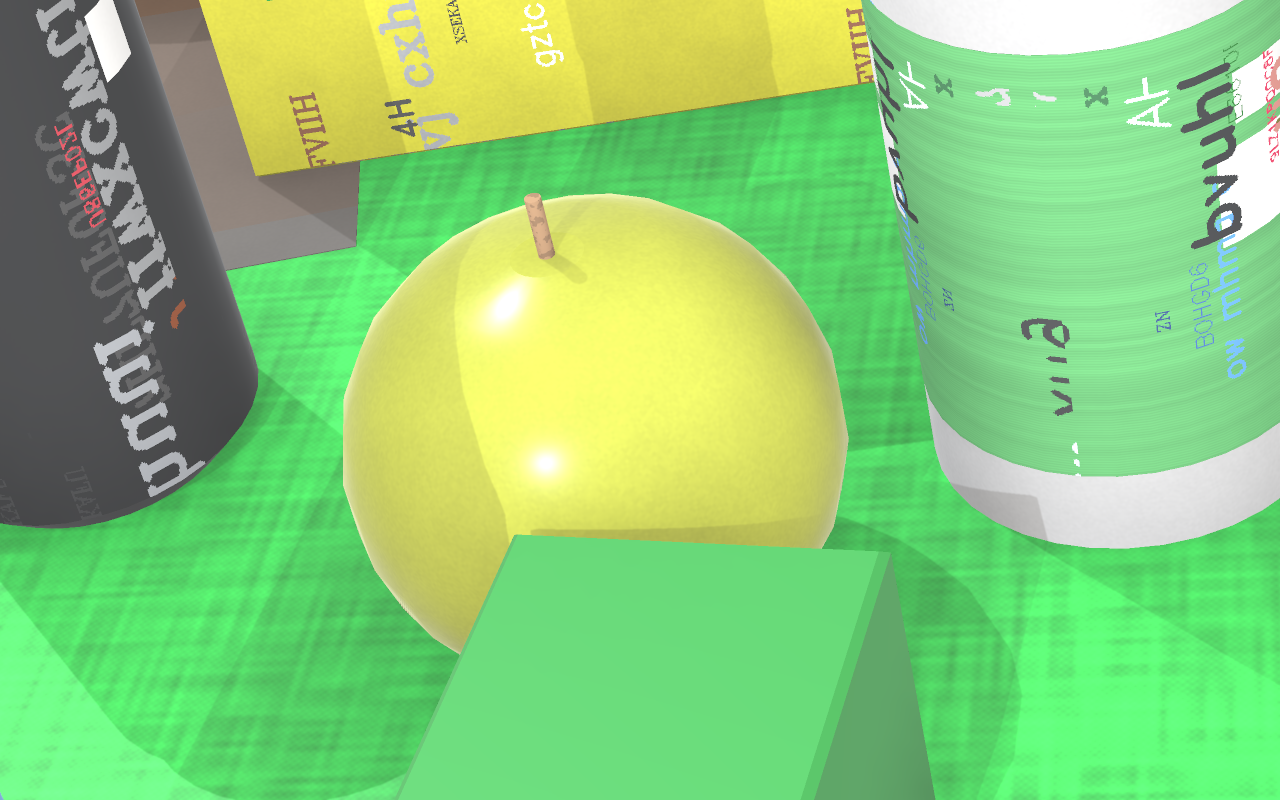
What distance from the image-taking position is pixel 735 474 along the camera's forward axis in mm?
419

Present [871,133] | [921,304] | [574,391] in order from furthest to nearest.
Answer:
[871,133], [921,304], [574,391]

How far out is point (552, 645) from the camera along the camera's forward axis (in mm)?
389

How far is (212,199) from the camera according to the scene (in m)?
0.595

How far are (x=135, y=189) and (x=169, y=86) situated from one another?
0.503ft

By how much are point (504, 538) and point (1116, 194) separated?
0.330ft

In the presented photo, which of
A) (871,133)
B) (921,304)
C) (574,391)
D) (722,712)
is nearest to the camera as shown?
(722,712)

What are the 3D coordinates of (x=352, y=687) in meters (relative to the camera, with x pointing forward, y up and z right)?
(0.472, -0.046, -0.046)

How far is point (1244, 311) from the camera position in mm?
440

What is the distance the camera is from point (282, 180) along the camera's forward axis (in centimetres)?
59.6

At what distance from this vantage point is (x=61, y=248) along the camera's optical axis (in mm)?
479

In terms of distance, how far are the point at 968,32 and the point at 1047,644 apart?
98 mm

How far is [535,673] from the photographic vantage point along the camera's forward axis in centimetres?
38.6

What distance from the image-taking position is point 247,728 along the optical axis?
469 millimetres

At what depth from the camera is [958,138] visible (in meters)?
0.425

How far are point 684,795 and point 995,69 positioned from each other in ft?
0.382

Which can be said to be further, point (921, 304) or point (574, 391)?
point (921, 304)

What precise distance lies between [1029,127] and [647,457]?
72 millimetres

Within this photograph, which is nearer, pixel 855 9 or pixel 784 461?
pixel 784 461

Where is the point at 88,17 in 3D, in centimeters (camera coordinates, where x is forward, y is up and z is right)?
(46.9, 6.1, -8.8)

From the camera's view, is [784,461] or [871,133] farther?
[871,133]

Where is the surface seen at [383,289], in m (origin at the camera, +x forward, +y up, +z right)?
(0.559, 0.021, -0.049)
